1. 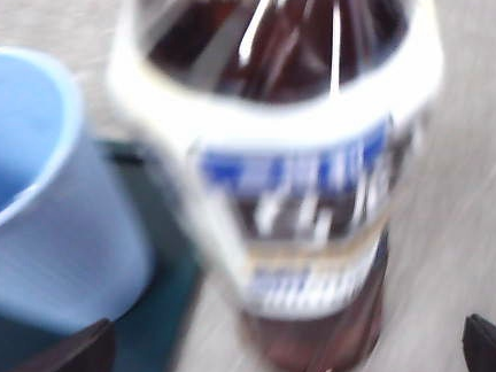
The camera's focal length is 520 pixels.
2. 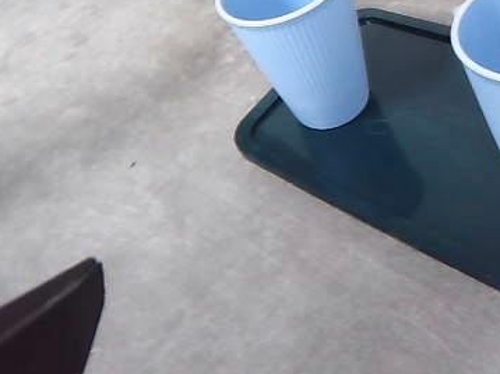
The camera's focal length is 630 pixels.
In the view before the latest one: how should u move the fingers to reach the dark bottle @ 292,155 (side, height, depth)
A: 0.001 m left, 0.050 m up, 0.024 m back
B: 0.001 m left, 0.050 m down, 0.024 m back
A
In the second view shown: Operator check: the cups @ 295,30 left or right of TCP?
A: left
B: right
A
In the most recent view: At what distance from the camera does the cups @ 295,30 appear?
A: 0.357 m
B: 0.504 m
A
